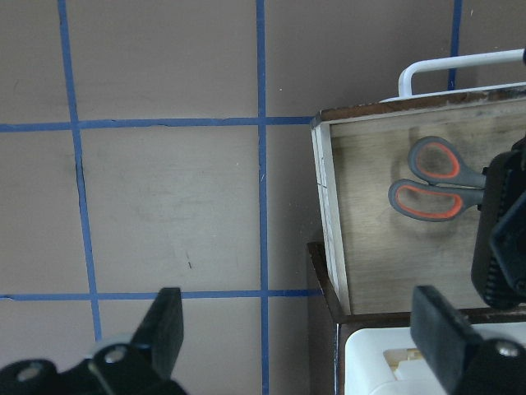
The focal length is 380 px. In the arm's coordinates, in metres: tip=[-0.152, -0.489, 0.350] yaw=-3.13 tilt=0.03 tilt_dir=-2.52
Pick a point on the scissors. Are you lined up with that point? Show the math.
Scissors: at (459, 174)
Going straight down, the gripper lands at: (278, 175)
Gap right in the image: about 0.177 m
Gap up in the image: about 0.014 m
Image right, in the arm's axes = (cos(yaw), sin(yaw)) = (cos(-3.13), sin(-3.13)) = (-1.000, -0.012)
Image up, in the arm's axes = (-sin(yaw), cos(yaw)) = (0.012, -1.000)
Move = gap right * image right + gap up * image up = 0.177 * (-1.000, -0.012) + 0.014 * (0.012, -1.000) = (-0.177, -0.016) m
Goal = tip + move = (-0.152, -0.489) + (-0.177, -0.016) = (-0.329, -0.505) m
Distance to move = sqrt((-0.177)^2 + (-0.016)^2) = 0.178 m
Lined up (within 0.02 m)? 0.178 >= 0.02, so no
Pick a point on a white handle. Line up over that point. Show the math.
White handle: at (503, 57)
Going straight down, the gripper lands at: (278, 175)
Gap right in the image: about 0.200 m
Gap up in the image: about 0.123 m
Image right, in the arm's axes = (cos(yaw), sin(yaw)) = (cos(-3.13), sin(-3.13)) = (-1.000, -0.012)
Image up, in the arm's axes = (-sin(yaw), cos(yaw)) = (0.012, -1.000)
Move = gap right * image right + gap up * image up = 0.200 * (-1.000, -0.012) + 0.123 * (0.012, -1.000) = (-0.199, -0.125) m
Goal = tip + move = (-0.152, -0.489) + (-0.199, -0.125) = (-0.351, -0.614) m
Distance to move = sqrt((-0.199)^2 + (-0.125)^2) = 0.235 m
Lined up before the move (within 0.02 m)? 0.235 >= 0.02, so no
